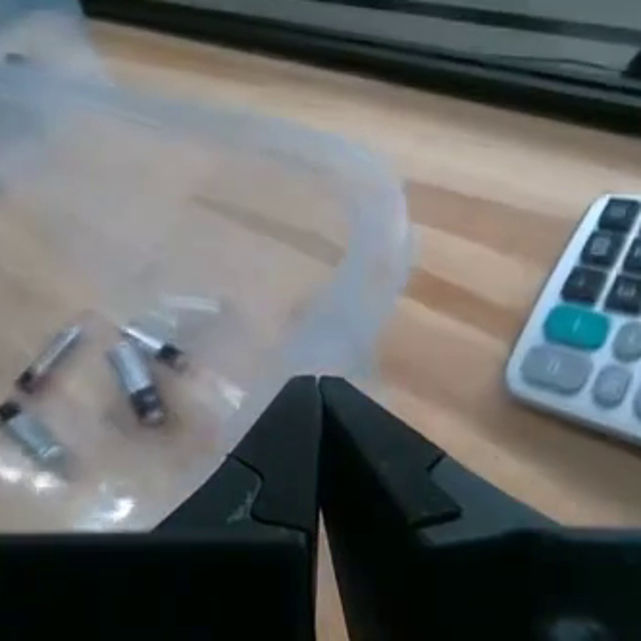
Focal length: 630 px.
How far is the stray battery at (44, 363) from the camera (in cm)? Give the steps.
Physical span ≈ 4.6 cm
Edges: (21, 390), (78, 326)
Span in pixels = √((78 - 21)² + (390 - 326)²) = 86 px
Distance = focal length × physical span / span in pixels = 630 × 4.6 / 86 = 33.7 cm
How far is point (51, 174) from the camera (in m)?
0.461
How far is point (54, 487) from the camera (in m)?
0.296
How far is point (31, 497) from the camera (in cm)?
29.7
